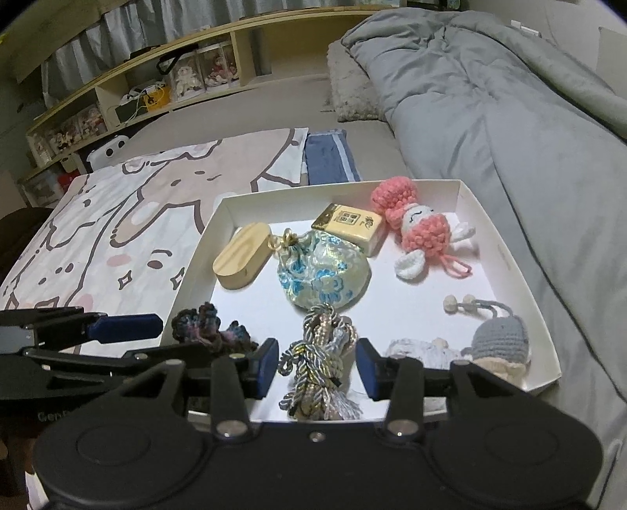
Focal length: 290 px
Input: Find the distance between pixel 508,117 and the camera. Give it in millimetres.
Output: about 299 millimetres
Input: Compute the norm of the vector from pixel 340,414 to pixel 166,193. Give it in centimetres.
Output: about 49.8 centimetres
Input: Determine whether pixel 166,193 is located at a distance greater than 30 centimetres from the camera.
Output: yep
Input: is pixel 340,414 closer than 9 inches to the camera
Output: yep
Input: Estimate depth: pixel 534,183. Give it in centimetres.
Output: about 23.4 centimetres
